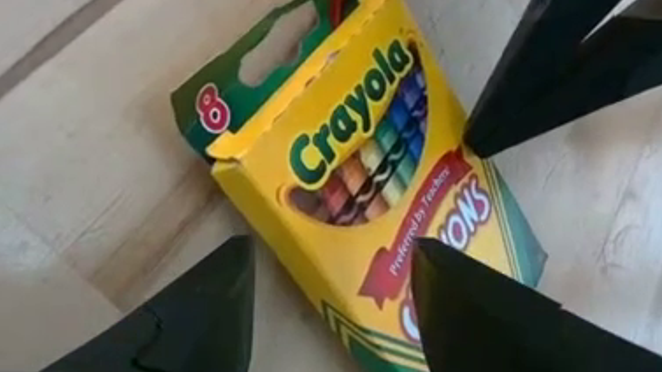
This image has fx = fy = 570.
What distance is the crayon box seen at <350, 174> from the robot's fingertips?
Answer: 2.4 centimeters
